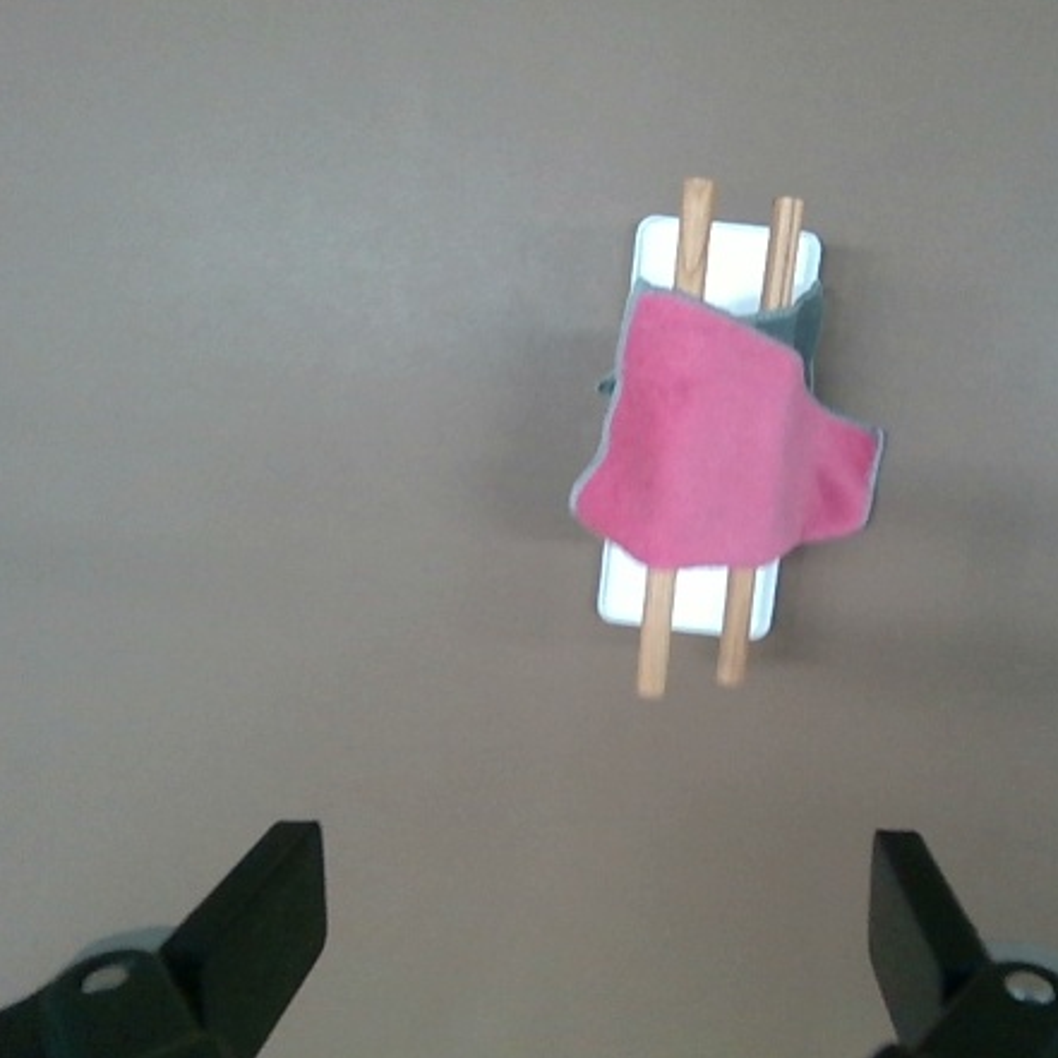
(1) Is there more horizontal room between the cloth at pixel (x=723, y=466) and the right edge of the photo than between it and the left edge? Return JSON.
Solution: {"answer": "no"}
(2) For the white tray at pixel (x=737, y=245) to come late in a sideways sweep across the picture, which side should the sweep start on, right or left? Return JSON.
Solution: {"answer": "left"}
